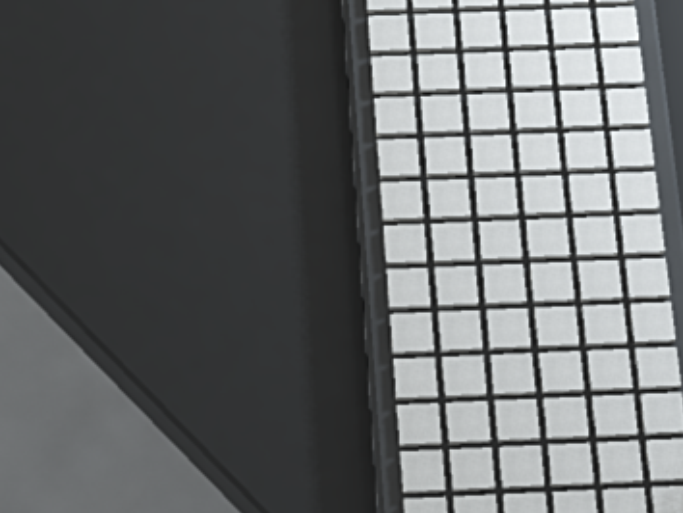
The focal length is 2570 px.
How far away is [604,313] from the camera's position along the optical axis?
39.78 inches

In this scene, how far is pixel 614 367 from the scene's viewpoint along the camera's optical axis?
3.286 ft

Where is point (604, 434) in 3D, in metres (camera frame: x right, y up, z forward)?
(0.101, -0.069, 0.990)

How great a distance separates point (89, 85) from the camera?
3.483ft

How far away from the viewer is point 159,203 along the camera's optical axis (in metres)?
1.041

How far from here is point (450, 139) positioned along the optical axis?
1.039 m

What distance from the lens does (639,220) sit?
102.7 centimetres

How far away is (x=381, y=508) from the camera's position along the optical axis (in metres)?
0.979

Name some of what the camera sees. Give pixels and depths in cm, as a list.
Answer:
- keyboard (510, 126): 104.5 cm

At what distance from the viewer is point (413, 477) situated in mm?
980
